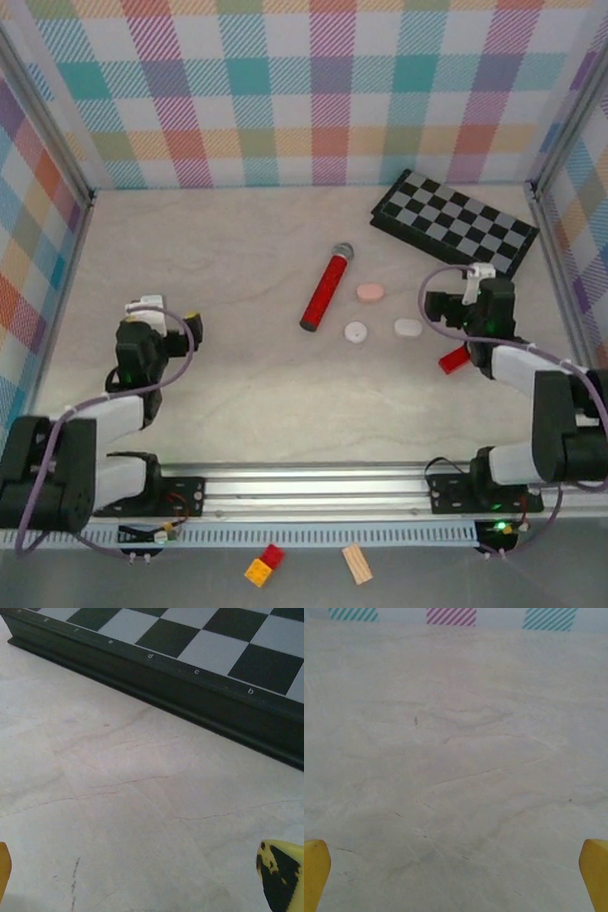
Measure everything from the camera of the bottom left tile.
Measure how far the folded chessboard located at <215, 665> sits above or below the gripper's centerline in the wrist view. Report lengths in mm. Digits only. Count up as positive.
55

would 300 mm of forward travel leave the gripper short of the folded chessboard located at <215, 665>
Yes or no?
No.

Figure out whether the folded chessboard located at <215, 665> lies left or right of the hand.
right

